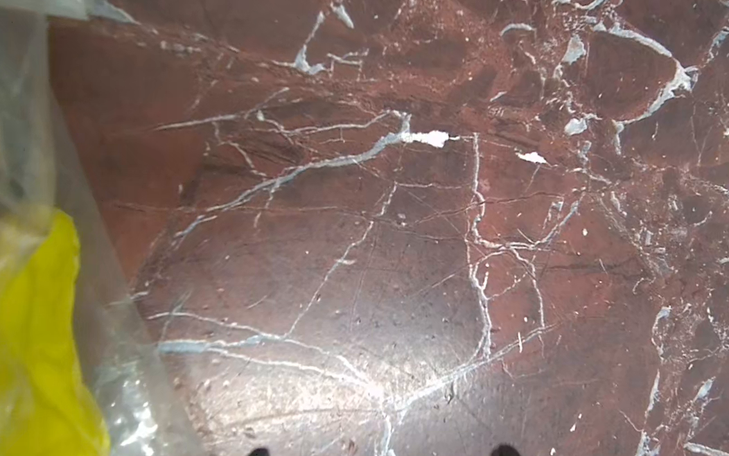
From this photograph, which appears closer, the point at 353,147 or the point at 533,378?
the point at 353,147

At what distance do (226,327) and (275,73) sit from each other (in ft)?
0.278

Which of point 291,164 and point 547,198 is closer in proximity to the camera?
point 291,164

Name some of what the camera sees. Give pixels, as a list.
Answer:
- full bag [5,234]

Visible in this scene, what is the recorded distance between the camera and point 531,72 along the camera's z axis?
196 mm

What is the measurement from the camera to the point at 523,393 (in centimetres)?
22.2

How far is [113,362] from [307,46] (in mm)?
117

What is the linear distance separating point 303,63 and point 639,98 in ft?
0.552

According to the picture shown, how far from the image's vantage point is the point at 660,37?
0.221 metres

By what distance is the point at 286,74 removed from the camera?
161 millimetres

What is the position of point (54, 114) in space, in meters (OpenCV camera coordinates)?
(-0.091, -0.032, 0.139)

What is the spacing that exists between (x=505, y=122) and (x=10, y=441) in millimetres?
185

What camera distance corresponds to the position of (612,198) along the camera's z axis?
22.4 cm

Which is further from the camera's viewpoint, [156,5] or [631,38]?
[631,38]

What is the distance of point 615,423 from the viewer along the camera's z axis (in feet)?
0.816

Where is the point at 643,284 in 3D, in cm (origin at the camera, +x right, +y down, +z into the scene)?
(14.7, 2.7, 24.2)

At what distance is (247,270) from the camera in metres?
0.167

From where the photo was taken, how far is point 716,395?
278mm
